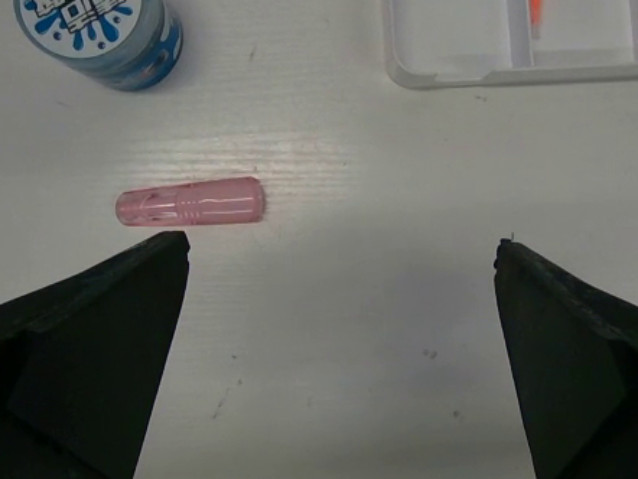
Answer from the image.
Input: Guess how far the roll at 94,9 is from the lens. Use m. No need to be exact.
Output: Estimated at 0.27 m.
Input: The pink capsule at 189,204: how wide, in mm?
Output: I'd put it at 25 mm.
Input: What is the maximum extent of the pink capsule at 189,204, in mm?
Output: I make the pink capsule at 189,204 about 87 mm.
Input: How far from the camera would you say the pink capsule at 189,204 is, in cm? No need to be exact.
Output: 33 cm from the camera.
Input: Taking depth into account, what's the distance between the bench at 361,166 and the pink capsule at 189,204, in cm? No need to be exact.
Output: Estimated: 10 cm.
